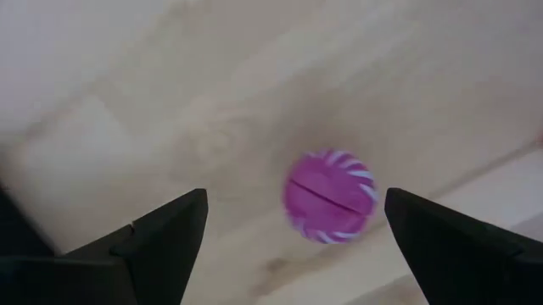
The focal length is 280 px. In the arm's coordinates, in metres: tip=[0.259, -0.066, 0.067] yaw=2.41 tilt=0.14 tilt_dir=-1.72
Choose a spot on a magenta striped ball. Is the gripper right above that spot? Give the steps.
Magenta striped ball: at (329, 196)
Going straight down, the gripper lands at: (298, 172)
Offset right in the image ≈ 0.016 m
Offset up in the image ≈ -0.011 m
Image right, in the arm's axes = (cos(yaw), sin(yaw)) = (cos(2.41), sin(2.41)) = (-0.744, 0.668)
Image up, in the arm's axes = (-sin(yaw), cos(yaw)) = (-0.668, -0.744)
Move = offset right × image right + offset up × image up = 0.016 × (-0.744, 0.668) + (-0.011) × (-0.668, -0.744) = (-0.005, 0.019) m
New position = tip + move = (0.259, -0.066) + (-0.005, 0.019) = (0.254, -0.047) m
Length of the move = √((-0.005)² + 0.019²) = 0.01965 m
Lined up (within 0.02 m)? 0.01965 < 0.02, so yes
